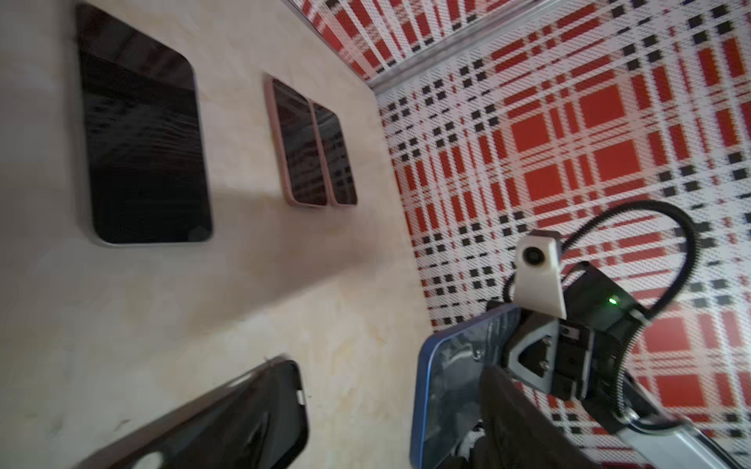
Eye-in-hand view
side-to-side offset of the phone at pixel (144,147) from fingertips
Answer in inches. Roughly is fine. Use signs: + is right. -> -6
How far ahead of your fingertips is the phone at pixel (144,147), counting only the way the gripper faces? Answer in inches. Roughly is fine. -> 5
In the wrist camera image, does the gripper need to move up or down to point straight at the phone at pixel (144,147)? -> up
